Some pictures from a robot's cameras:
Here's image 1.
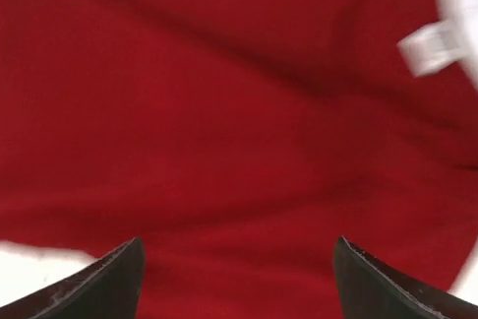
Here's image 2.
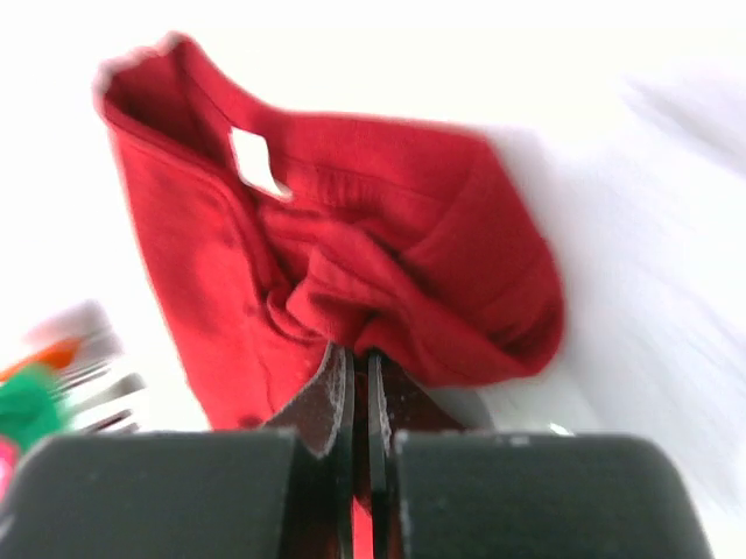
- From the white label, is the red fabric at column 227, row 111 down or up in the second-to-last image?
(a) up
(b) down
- (b) down
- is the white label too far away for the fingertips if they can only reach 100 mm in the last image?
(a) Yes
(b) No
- (b) No
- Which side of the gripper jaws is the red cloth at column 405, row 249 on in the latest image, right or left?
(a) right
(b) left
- (a) right
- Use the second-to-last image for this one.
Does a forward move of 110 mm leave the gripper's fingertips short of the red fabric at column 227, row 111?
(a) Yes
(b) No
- (a) Yes
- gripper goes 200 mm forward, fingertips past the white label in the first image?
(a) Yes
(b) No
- (a) Yes
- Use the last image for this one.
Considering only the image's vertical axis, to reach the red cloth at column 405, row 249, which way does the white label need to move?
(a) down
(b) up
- (a) down
